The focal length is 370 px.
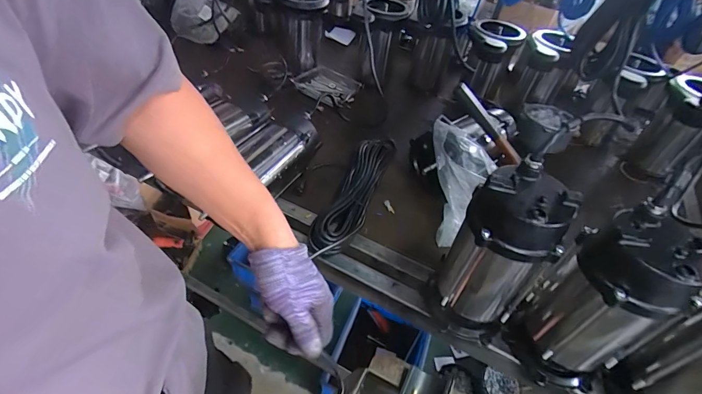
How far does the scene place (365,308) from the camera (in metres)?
1.473

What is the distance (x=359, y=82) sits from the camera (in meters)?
1.166

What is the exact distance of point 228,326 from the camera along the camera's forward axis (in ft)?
4.628

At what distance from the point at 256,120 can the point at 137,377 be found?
2.050 feet

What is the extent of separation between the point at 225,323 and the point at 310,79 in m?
0.971

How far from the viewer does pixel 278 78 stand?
1.164 metres

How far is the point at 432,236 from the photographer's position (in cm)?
76.9

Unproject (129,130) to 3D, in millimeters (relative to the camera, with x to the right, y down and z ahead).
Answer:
(-231, -69, 382)

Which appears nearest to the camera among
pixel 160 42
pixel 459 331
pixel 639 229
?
pixel 160 42

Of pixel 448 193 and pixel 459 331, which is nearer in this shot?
pixel 459 331

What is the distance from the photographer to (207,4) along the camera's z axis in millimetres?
1300

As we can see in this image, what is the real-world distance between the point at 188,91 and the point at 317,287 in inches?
10.00

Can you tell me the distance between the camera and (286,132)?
0.775 meters

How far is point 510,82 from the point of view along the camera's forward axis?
128.2 centimetres

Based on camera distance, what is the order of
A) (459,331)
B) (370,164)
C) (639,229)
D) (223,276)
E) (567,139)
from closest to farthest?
(639,229)
(459,331)
(370,164)
(567,139)
(223,276)

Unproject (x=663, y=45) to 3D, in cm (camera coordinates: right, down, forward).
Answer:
(76.5, -37.1, 90.6)

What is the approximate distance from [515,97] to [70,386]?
54.27 inches

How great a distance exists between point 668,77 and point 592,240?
0.753m

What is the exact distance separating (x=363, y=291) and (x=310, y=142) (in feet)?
1.147

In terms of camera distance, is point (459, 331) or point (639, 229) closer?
point (639, 229)

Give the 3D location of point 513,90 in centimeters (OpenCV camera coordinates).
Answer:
(56.2, -37.0, 127.8)

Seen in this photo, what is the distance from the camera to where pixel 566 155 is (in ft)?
3.594

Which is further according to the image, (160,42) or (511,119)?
(511,119)
